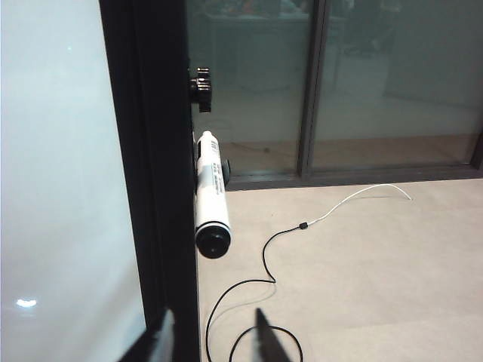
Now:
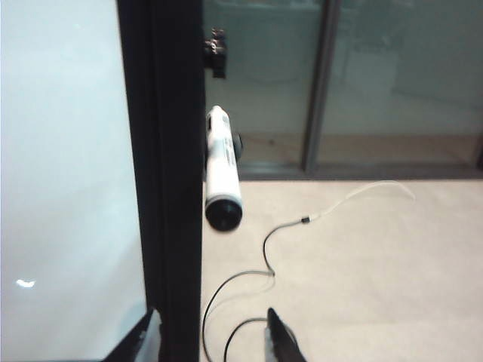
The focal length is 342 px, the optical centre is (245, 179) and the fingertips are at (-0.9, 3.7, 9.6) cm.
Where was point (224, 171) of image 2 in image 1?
[213, 199]
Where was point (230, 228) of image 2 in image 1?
[219, 254]
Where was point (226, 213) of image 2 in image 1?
[215, 239]
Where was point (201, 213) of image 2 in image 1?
[193, 236]
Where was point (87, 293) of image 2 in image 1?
[88, 311]
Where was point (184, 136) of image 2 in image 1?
[174, 167]
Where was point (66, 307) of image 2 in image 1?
[67, 325]
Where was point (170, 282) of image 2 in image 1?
[168, 300]
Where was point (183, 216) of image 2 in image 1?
[176, 238]
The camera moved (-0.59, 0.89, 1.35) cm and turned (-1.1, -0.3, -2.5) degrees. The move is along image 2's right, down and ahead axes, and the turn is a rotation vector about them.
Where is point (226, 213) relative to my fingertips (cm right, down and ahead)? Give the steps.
Same point in image 1: (215, 239)
Lens distortion: small
Corrected for the turn = (215, 239) rotated by (1.1, 0.3, 2.5) degrees = (214, 231)
Shift in y = 231 - 213 = 18 px
Pixels from centre = 231 - 179 = 52 px
Depth = (focal length * move down - pixels from centre * move ahead) / shift = (342 * 0.89 - 52 * 1.35) / 18 = (304.38 - 70.2) / 18 = 234.18 / 18 = 13.0 cm
Right of the camera = (x - centre x) * depth / focal length = (226 - 245) * 13.0 / 342 = -0.7 cm
Down from the camera = (y - centre y) * depth / focal length = (213 - 179) * 13.0 / 342 = 1.3 cm
From the fingertips = (right, down, depth) - fingertips = (-0.7, 1.3, 13.0) - (-0.9, 3.7, 9.6) = (0.2, -2.4, 3.4) cm
Between the fingers? no
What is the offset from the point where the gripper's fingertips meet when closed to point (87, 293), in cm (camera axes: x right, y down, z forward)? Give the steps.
Same point in image 1: (88, 311)
Lens distortion: small
Corrected for the turn = (88, 311) rotated by (1.1, 0.3, 2.5) degrees = (86, 296)
Shift in y = 296 - 293 = 3 px, too small to triangulate
Depth ≈ 23.0 cm
Right of the camera = (x - centre x) * depth / focal length = (87 - 245) * 23.0 / 342 = -10.6 cm
Down from the camera = (y - centre y) * depth / focal length = (293 - 179) * 23.0 / 342 = 7.7 cm
From the fingertips = (right, down, depth) - fingertips = (-10.6, 7.7, 23.0) - (-0.9, 3.7, 9.6) = (-9.7, 4.0, 13.4) cm
Between the fingers? no
